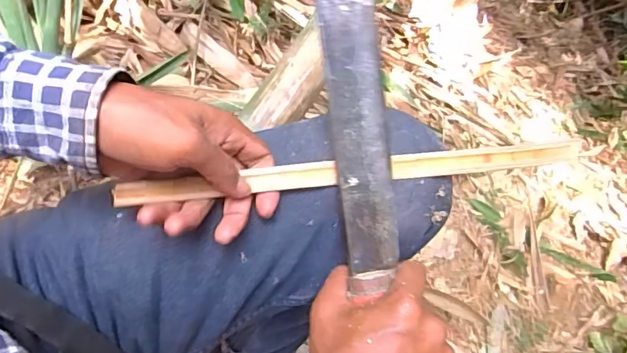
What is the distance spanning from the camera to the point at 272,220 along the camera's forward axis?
35.0cm

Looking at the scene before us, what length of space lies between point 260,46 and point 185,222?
3.051 ft

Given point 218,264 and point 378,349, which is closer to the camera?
point 378,349

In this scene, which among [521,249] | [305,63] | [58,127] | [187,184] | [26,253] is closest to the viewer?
[58,127]

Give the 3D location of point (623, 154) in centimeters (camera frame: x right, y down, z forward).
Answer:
(142.3, -10.1, 222.1)

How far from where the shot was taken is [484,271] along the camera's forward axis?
1198mm

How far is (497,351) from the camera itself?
38.70 inches

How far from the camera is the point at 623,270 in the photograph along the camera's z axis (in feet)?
5.047

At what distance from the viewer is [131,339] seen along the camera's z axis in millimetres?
355

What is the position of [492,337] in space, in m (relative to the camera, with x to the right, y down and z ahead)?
(0.371, 0.333, 1.001)

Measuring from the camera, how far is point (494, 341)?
3.269 feet

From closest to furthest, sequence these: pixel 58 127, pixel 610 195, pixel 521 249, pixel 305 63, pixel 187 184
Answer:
pixel 58 127
pixel 187 184
pixel 305 63
pixel 521 249
pixel 610 195

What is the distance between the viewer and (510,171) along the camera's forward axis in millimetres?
1720

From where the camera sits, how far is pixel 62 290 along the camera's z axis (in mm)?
352

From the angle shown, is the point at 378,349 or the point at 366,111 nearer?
the point at 378,349

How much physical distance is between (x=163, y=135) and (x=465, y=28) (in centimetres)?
193.3

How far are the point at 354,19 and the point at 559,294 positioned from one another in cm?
125.2

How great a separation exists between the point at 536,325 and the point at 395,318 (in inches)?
43.42

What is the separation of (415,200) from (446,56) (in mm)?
1786

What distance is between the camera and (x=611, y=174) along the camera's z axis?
206.5cm

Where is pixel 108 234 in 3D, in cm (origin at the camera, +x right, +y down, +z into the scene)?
(-15.0, 4.2, 35.3)

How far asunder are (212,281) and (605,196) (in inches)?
80.79

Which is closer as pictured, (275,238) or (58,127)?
(58,127)
